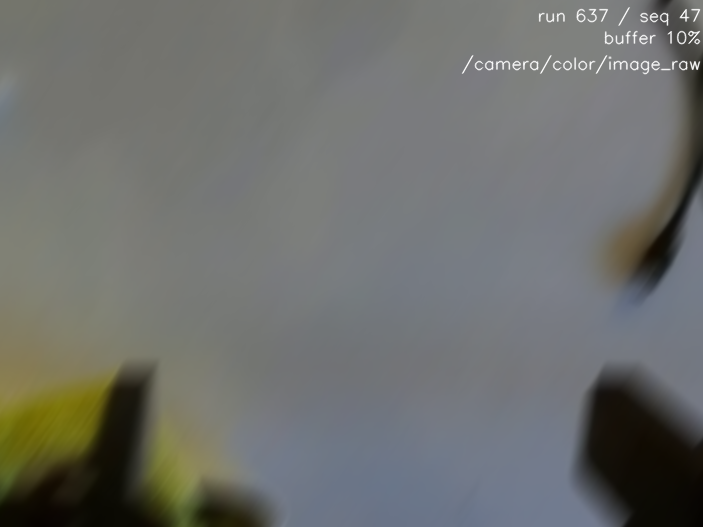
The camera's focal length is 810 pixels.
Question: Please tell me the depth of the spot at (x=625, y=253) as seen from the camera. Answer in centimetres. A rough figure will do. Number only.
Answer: 58

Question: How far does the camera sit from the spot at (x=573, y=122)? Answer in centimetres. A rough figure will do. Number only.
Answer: 56

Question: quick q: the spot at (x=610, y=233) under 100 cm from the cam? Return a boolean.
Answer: True

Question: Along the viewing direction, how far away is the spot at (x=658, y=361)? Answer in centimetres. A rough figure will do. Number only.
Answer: 59

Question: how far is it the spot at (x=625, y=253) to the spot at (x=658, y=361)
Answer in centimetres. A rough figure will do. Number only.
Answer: 8

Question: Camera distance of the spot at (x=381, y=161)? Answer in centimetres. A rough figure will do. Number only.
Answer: 53

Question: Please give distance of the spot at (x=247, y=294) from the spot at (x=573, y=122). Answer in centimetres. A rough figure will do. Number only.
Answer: 24

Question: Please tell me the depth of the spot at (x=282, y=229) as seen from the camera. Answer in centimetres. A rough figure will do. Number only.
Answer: 52

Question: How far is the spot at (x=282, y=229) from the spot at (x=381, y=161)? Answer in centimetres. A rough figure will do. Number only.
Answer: 8

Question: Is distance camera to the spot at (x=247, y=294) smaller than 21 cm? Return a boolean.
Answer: False

